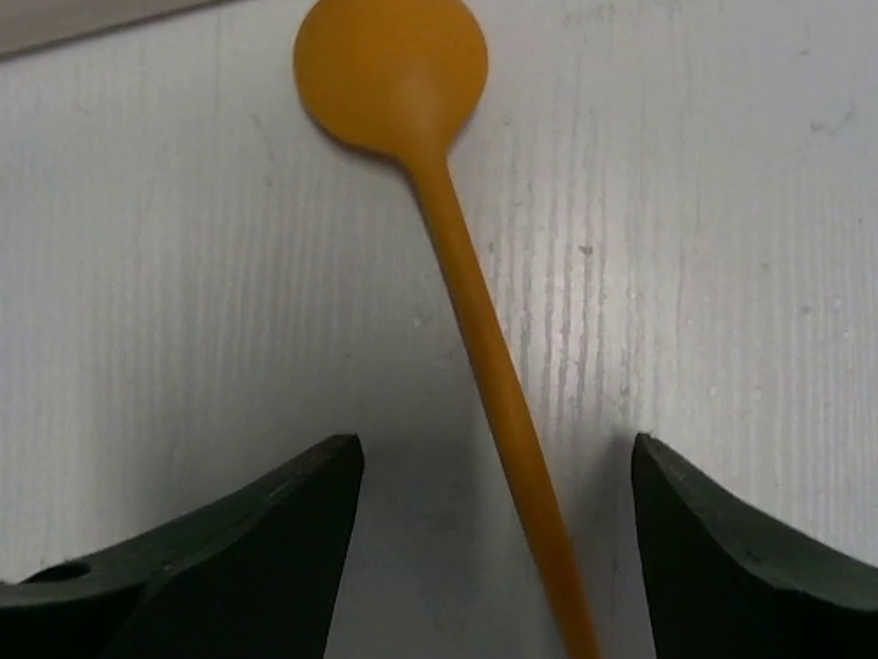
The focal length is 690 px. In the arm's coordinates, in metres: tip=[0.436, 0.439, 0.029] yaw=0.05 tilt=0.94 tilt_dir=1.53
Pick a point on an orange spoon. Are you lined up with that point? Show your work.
Orange spoon: pixel (471, 296)
Going straight down, the gripper lands at: (493, 451)
Error right in the image ≈ -0.005 m
Error up in the image ≈ 0.034 m
Image right, in the arm's axes = (cos(yaw), sin(yaw)) = (cos(0.05), sin(0.05)) = (0.999, 0.050)
Image up, in the arm's axes = (-sin(yaw), cos(yaw)) = (-0.050, 0.999)
Move = error right × image right + error up × image up = -0.005 × (0.999, 0.050) + 0.034 × (-0.050, 0.999) = (-0.007, 0.034) m
Target = tip + move = (0.436, 0.439) + (-0.007, 0.034) = (0.429, 0.473) m
Distance to move = √((-0.007)² + 0.034²) = 0.035 m
Lined up (within 0.02 m)? 0.035 ≥ 0.02, so no
